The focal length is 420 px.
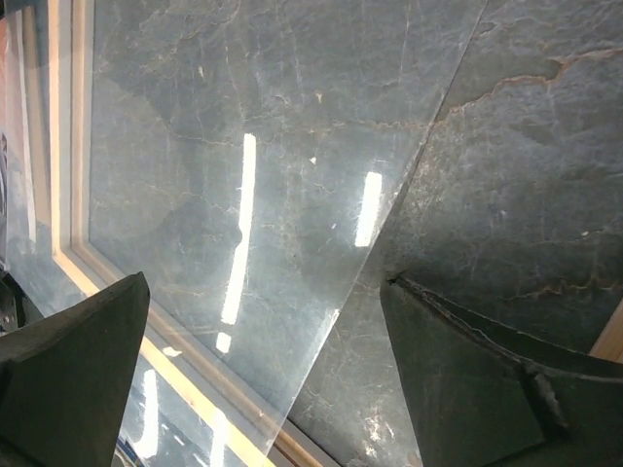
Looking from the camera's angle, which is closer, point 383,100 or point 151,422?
point 383,100

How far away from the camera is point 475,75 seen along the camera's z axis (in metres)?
0.13

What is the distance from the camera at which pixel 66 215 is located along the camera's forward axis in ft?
0.96

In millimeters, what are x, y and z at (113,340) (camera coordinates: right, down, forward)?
(-54, 29, 109)

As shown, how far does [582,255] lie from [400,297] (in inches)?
1.94

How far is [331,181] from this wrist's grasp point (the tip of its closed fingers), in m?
0.05

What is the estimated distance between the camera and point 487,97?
0.417ft

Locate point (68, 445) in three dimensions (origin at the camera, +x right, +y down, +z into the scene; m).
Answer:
(-0.052, 0.046, 0.085)

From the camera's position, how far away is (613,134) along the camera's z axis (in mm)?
112

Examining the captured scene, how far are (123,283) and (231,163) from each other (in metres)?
0.09

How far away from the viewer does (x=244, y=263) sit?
204 mm

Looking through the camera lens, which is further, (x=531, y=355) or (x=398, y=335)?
(x=398, y=335)

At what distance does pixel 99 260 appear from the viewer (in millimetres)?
302

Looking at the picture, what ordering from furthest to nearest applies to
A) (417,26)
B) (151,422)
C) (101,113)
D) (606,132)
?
1. (151,422)
2. (101,113)
3. (417,26)
4. (606,132)

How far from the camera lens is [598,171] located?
0.377ft

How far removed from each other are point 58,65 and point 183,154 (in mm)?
117

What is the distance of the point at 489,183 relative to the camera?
0.13m

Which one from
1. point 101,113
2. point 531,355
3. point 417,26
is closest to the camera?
point 531,355

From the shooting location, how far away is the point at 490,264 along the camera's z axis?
135 mm

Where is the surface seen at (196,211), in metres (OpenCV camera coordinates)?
(-0.062, -0.012, 0.221)

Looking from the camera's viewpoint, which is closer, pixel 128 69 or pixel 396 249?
pixel 396 249

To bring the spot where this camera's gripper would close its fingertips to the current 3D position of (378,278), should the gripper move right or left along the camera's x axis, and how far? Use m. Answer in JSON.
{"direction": "right", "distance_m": 0.041}

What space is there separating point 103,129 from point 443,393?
260mm

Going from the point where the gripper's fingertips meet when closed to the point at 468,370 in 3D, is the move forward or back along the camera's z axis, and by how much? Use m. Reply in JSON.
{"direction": "back", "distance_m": 0.058}

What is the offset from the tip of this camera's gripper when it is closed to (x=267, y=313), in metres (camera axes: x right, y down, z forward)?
(-0.005, 0.021, 0.051)

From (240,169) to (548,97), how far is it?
12.3 centimetres

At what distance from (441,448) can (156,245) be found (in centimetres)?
19.8
